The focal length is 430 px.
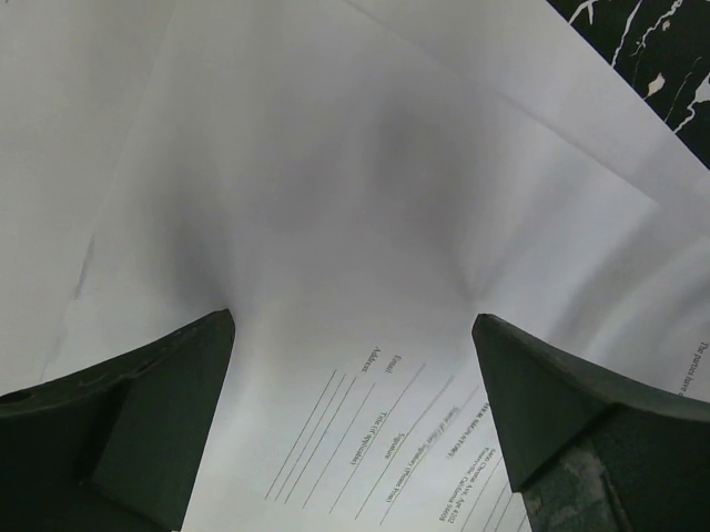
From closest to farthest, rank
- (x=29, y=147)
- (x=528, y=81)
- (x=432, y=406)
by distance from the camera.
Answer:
(x=29, y=147)
(x=528, y=81)
(x=432, y=406)

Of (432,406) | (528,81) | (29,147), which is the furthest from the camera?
(432,406)

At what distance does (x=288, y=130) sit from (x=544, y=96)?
86mm

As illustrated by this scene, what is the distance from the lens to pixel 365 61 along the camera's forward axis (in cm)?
13.1

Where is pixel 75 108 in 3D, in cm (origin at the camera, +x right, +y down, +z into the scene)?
(-7.9, -4.6, 12.0)

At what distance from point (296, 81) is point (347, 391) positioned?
114 millimetres

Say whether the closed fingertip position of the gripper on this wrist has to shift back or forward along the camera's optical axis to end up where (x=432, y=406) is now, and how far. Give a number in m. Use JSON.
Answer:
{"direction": "forward", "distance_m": 0.033}

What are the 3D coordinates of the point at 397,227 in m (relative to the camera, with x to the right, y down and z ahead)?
(0.014, -0.015, 0.151)

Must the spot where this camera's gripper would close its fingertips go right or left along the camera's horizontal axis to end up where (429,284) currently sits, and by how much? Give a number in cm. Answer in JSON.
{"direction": "right", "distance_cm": 2.9}

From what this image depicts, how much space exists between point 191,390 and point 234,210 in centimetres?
5.7

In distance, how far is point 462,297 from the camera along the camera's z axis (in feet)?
0.55

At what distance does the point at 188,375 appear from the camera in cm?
11.4

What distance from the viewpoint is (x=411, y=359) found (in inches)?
6.76

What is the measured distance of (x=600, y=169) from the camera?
0.16 m

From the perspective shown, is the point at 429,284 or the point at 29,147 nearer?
the point at 29,147

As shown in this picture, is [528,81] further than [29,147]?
Yes

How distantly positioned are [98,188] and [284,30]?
73 millimetres

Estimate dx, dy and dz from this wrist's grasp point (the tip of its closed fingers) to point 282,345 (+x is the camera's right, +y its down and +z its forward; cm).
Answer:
(-2.5, 0.8, 1.0)

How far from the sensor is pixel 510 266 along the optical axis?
166 millimetres

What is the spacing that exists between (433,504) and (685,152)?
7.25 inches

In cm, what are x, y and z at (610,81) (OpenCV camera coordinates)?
(8.8, -6.5, 14.7)

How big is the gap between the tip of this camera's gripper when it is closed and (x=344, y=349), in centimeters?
1.9

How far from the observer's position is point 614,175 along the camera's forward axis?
0.16 meters

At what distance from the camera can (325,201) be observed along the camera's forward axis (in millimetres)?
143

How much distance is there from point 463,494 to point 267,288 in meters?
0.14

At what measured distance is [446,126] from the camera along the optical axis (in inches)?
5.60

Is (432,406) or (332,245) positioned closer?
(332,245)
